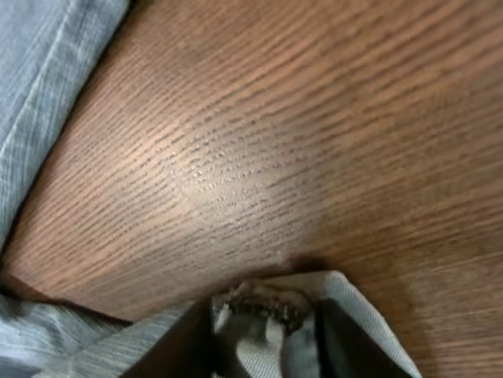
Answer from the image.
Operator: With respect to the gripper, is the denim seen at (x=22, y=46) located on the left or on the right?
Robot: Left, no doubt.
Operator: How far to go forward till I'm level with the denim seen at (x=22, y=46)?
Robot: 84 mm more.
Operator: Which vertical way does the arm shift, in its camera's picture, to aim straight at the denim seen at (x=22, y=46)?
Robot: Should be up.
